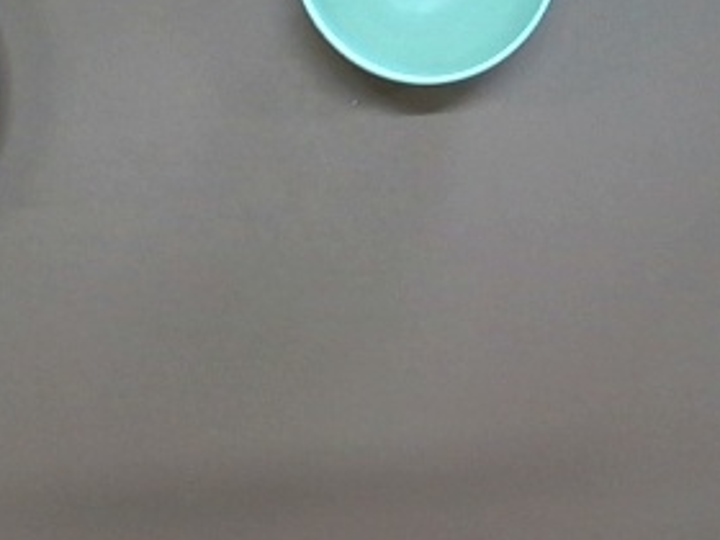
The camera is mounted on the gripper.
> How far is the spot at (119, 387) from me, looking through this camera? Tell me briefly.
Roughly 55.8 centimeters.
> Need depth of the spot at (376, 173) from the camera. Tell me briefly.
Approximately 56.7 centimeters.
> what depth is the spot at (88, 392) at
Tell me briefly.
55.7 centimeters.
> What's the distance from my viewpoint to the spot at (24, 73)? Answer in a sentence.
It's roughly 55.7 centimeters from the lens.
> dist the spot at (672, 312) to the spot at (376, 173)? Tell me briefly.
Roughly 18.6 centimeters.
